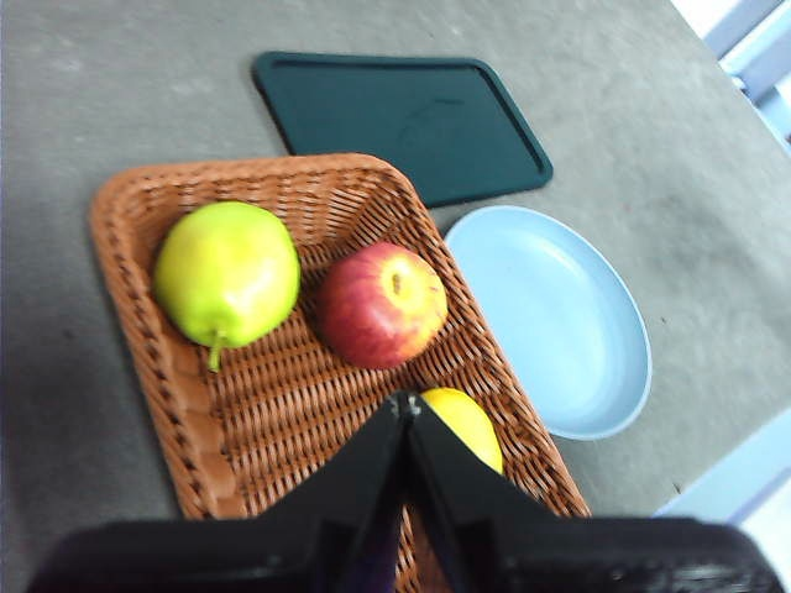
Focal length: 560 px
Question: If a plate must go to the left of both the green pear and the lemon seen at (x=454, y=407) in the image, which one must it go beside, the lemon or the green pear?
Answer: the green pear

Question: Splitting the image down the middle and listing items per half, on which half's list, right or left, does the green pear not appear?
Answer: right

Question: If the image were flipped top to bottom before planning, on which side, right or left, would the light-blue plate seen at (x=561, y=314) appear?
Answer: right

